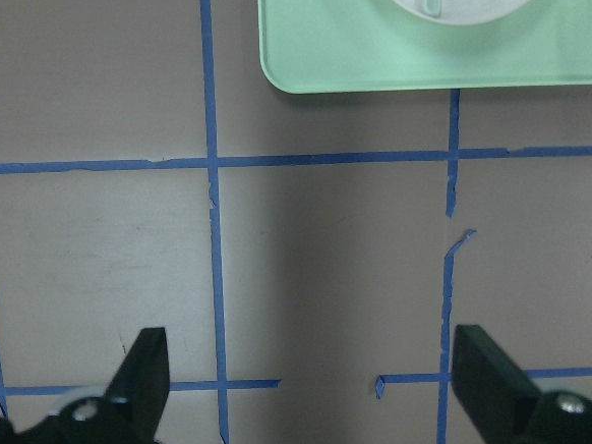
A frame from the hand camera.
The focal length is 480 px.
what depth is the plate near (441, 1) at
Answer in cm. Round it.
around 45 centimeters
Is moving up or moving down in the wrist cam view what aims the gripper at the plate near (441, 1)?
up
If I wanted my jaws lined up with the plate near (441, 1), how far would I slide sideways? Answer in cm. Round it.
14 centimeters to the right
